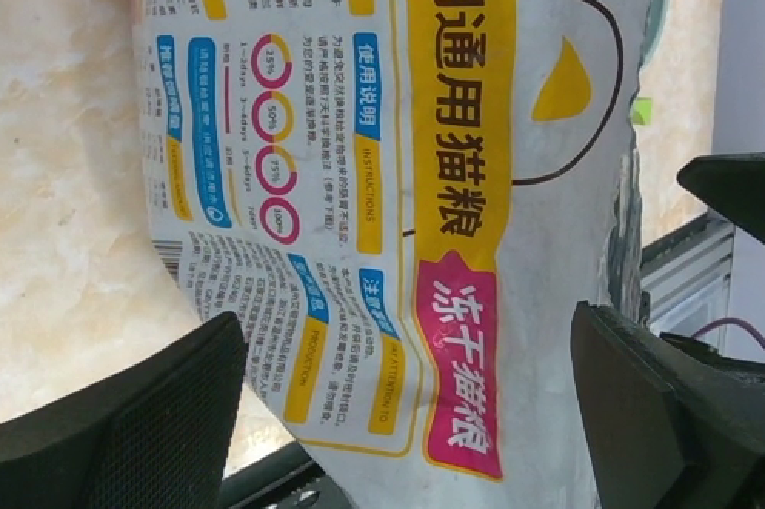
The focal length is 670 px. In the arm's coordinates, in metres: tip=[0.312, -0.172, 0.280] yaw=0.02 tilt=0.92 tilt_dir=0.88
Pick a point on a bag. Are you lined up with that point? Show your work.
Bag: pixel (388, 13)
Where the gripper would land if it went straight down: (85, 186)
Gap right in the image ≈ 0.046 m
Gap up in the image ≈ 0.074 m
Image right, in the arm's axes = (cos(yaw), sin(yaw)) = (cos(0.02), sin(0.02)) = (1.000, 0.020)
Image up, in the arm's axes = (-sin(yaw), cos(yaw)) = (-0.020, 1.000)
Move = gap right * image right + gap up * image up = 0.046 * (1.000, 0.020) + 0.074 * (-0.020, 1.000) = (0.045, 0.075) m
Goal = tip + move = (0.312, -0.172) + (0.045, 0.075) = (0.357, -0.097) m
Length of the move = sqrt(0.045^2 + 0.075^2) = 0.087 m
Lined up (within 0.02 m)? 0.087 >= 0.02, so no
